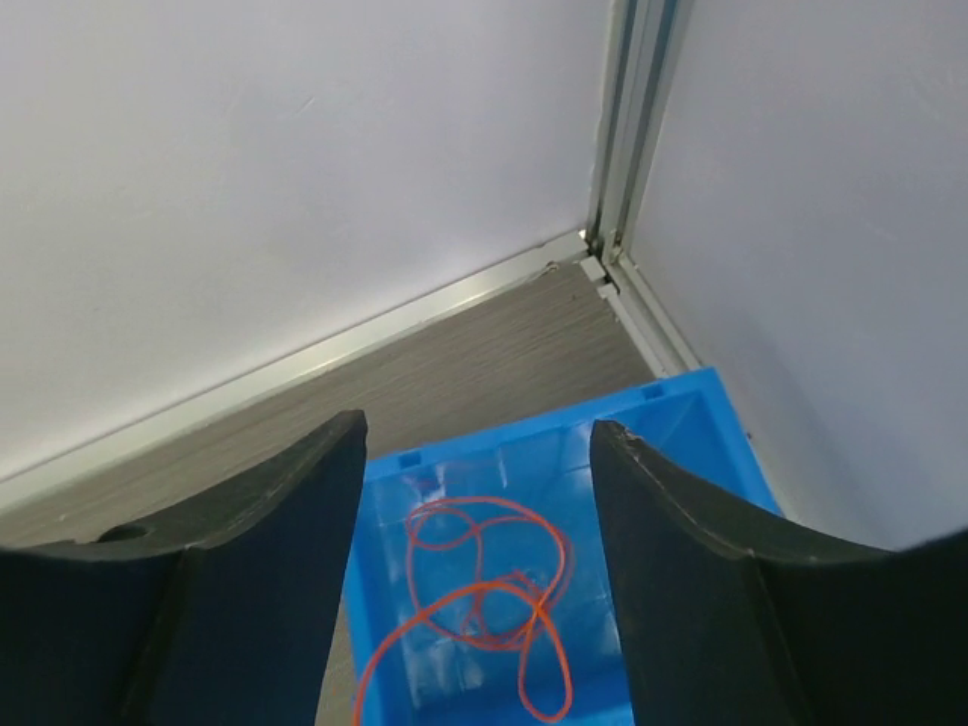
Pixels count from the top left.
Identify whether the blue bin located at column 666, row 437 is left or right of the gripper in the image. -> right
